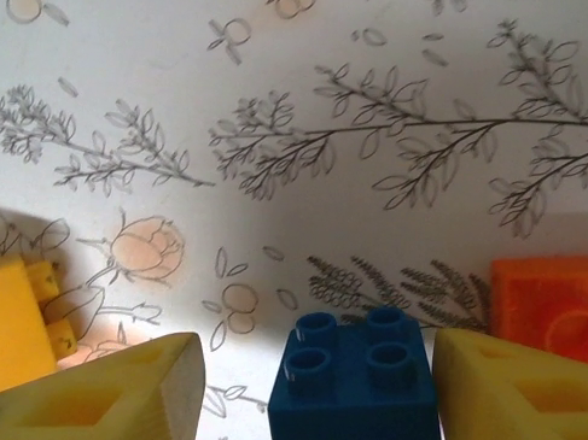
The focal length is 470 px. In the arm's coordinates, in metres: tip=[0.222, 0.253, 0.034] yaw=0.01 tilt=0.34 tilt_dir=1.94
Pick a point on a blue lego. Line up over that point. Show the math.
Blue lego: at (353, 393)
Spot straight below the gripper: (318, 352)
Error right in the image ≈ 0.007 m
Error up in the image ≈ -0.004 m
Image right, in the arm's axes = (cos(yaw), sin(yaw)) = (cos(0.01), sin(0.01)) = (1.000, 0.010)
Image up, in the arm's axes = (-sin(yaw), cos(yaw)) = (-0.010, 1.000)
Move = error right × image right + error up × image up = 0.007 × (1.000, 0.010) + (-0.004) × (-0.010, 1.000) = (0.007, -0.004) m
Target = tip + move = (0.222, 0.253) + (0.007, -0.004) = (0.229, 0.249) m
Length of the move = √(0.007² + (-0.004)²) = 0.008 m
Lined up before the move (within 0.02 m)? 0.008 < 0.02, so yes
